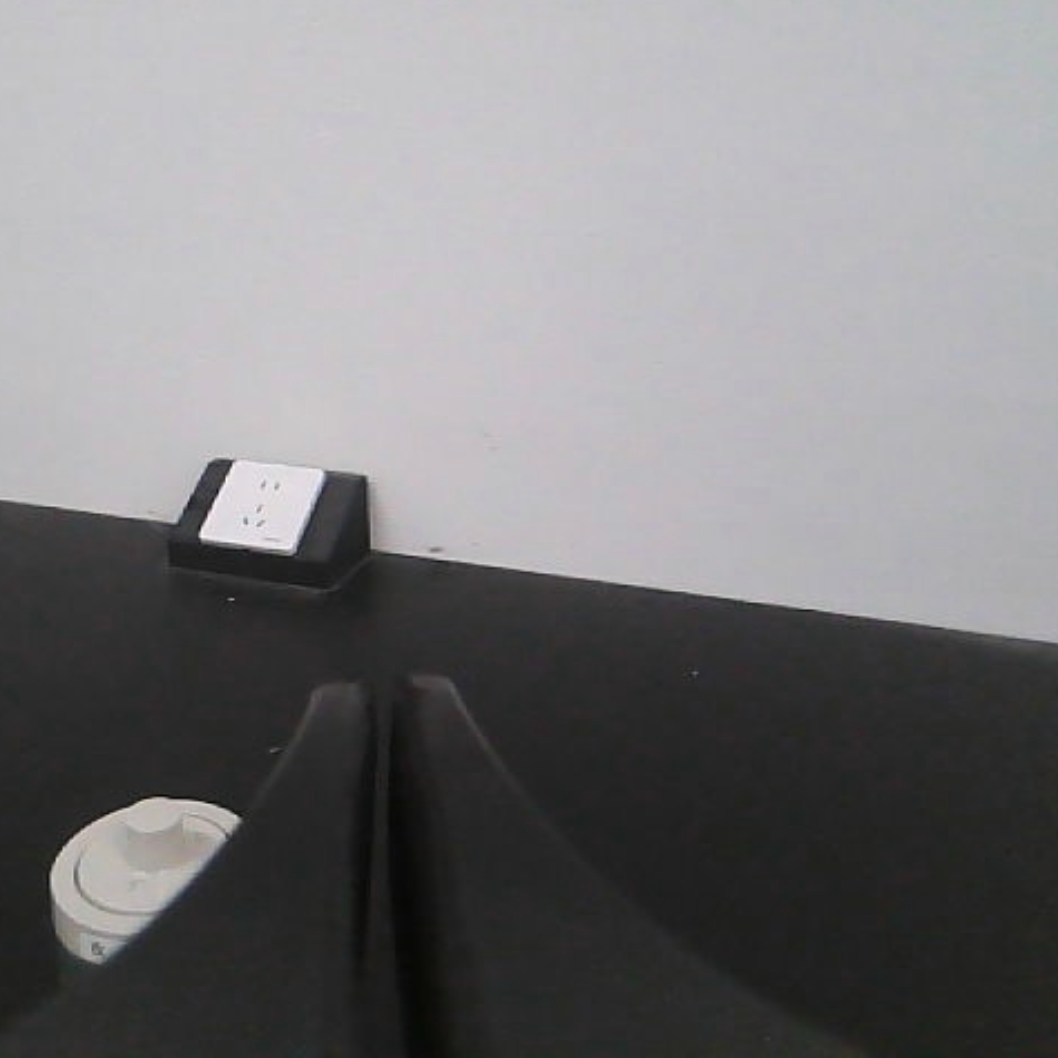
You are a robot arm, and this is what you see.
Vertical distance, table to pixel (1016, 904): 0 centimeters.
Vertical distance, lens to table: 37 centimeters.
